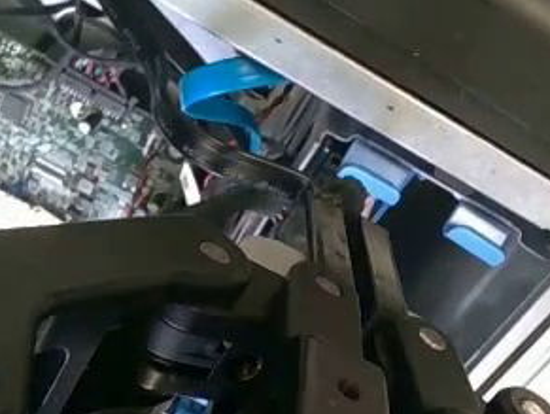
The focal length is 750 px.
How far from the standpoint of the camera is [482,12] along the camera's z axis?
15.3 centimetres

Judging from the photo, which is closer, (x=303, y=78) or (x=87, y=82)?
(x=303, y=78)

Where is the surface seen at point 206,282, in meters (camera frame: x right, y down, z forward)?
(-0.009, 0.011, 0.105)

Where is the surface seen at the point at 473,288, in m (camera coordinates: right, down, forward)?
(0.061, 0.025, 0.227)

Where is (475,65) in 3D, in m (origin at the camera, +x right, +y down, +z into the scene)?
(0.042, -0.030, 0.158)

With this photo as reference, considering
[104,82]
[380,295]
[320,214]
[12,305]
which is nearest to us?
[12,305]

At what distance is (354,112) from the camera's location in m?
0.167

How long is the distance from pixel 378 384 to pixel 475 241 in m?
0.097

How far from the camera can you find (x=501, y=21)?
154mm

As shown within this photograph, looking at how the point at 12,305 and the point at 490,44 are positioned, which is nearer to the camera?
the point at 12,305

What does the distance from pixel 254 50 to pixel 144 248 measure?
0.073 m

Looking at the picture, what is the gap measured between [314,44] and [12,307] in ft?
0.326

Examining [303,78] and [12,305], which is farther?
[303,78]

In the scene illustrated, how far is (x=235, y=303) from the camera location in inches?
4.41

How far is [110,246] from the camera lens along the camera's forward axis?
0.330 ft

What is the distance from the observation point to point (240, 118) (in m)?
0.229

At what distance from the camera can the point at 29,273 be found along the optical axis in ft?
0.288

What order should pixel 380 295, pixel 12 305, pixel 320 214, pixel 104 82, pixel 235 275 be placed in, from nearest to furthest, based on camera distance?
pixel 12 305 < pixel 235 275 < pixel 380 295 < pixel 320 214 < pixel 104 82

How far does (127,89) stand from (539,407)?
256mm

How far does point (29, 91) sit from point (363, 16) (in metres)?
0.225

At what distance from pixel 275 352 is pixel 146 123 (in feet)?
0.818

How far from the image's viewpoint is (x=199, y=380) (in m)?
0.112

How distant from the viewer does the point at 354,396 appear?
0.094 meters
